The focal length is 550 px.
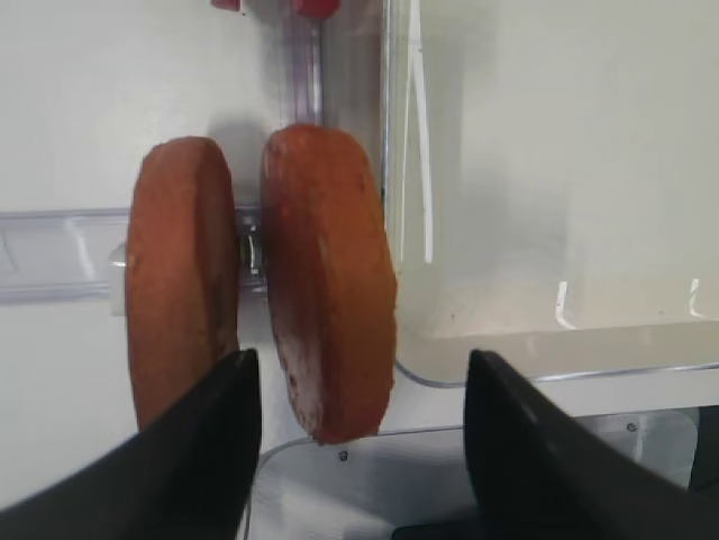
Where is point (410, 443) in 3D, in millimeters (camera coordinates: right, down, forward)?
(45, 181, 503)

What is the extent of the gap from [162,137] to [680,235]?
0.711 feet

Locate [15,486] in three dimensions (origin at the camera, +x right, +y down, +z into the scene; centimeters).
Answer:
(-14.4, 10.1, 23.1)

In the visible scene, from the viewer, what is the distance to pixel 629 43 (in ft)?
0.700

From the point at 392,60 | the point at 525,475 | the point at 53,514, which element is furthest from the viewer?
the point at 392,60

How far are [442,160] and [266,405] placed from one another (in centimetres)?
12.7

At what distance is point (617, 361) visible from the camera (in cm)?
23.2

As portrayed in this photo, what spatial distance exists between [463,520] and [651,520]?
531 mm

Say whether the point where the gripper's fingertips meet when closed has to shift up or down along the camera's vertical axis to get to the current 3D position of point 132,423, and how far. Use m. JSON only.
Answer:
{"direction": "down", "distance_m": 0.046}

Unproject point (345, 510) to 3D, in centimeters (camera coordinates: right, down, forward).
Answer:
(-1.4, 24.5, 51.3)

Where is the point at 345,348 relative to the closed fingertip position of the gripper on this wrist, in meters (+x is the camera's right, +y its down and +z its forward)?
(-0.005, -0.004, 0.006)

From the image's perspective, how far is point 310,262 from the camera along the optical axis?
13.0cm

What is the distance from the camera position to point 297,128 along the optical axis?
5.96 inches

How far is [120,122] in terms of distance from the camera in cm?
19.8

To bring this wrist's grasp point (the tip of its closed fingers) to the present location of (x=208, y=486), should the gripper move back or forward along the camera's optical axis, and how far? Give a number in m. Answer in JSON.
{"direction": "back", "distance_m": 0.037}

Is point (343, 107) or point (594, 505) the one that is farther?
point (343, 107)

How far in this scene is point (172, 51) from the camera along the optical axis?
194 millimetres

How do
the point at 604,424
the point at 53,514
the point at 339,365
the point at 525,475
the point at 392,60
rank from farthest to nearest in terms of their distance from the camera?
the point at 604,424, the point at 392,60, the point at 339,365, the point at 525,475, the point at 53,514

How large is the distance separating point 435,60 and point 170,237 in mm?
129

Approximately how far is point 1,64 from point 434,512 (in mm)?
500

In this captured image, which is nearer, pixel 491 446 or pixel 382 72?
pixel 491 446

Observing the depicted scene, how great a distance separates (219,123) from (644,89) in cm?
16.6

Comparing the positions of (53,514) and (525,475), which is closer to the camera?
(53,514)

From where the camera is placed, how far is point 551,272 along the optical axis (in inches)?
9.36

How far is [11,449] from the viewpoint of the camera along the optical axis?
22.6 cm

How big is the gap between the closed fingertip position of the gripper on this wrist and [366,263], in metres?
0.024

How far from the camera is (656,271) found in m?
0.244
